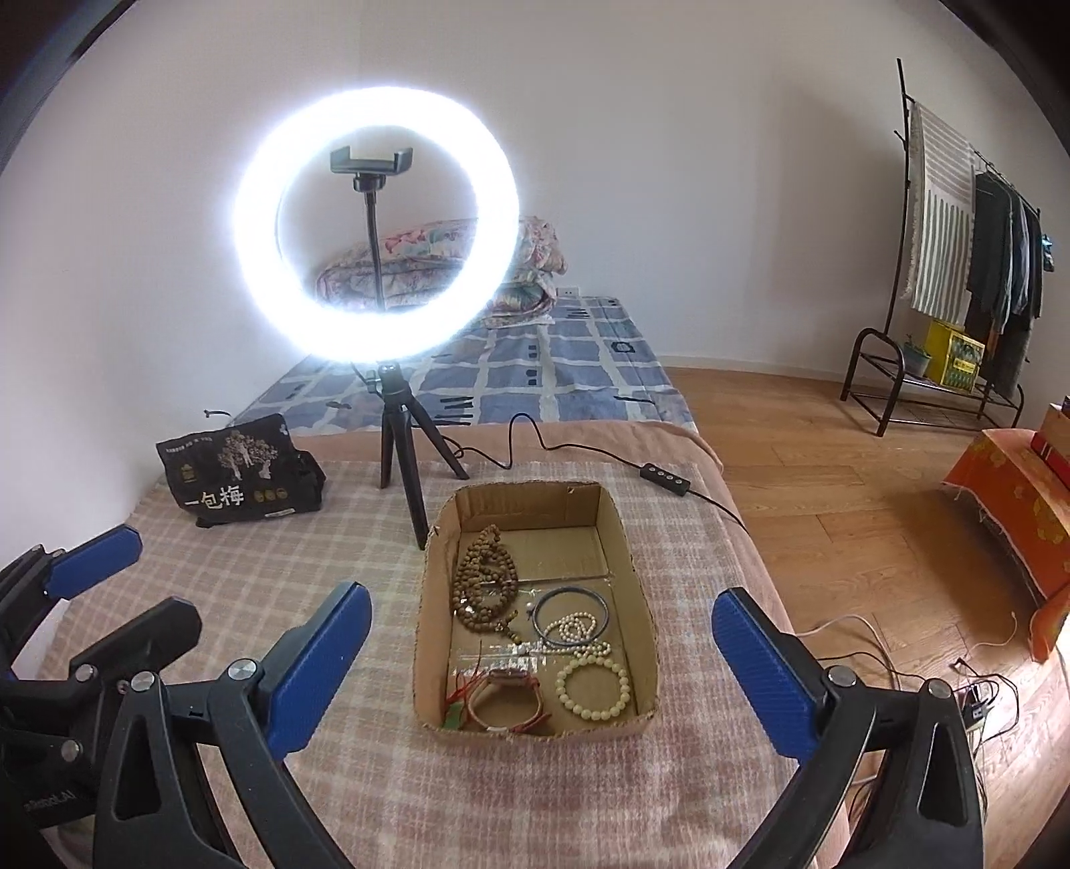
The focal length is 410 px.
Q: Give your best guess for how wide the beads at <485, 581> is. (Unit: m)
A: 0.067 m, roughly.
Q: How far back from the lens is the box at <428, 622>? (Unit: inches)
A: The box at <428, 622> sits about 12.3 in away.
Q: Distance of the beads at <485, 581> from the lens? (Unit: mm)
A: 397 mm, roughly.
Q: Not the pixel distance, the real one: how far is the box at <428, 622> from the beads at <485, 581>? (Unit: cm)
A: Straight line: 9.3 cm.
